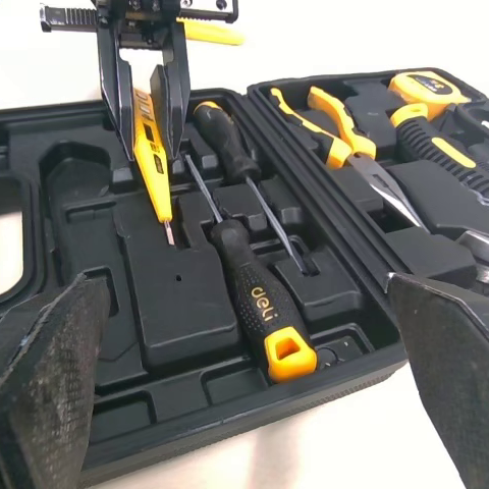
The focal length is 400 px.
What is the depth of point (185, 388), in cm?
15.4
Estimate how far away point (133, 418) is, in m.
0.148
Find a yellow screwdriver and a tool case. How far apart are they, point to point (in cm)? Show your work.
Yellow screwdriver: at (149, 150), depth ≈ 22.5 cm
Tool case: at (180, 384), depth ≈ 15.5 cm
Gap in the image plane ≈ 11.1 cm
Depth gap = 22.5 − 15.5 = 7.0 cm
Total distance = √(gap in the image plane² + depth gap²) = √(11.1² + 7.0²) = 13.1 cm
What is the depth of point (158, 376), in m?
0.157
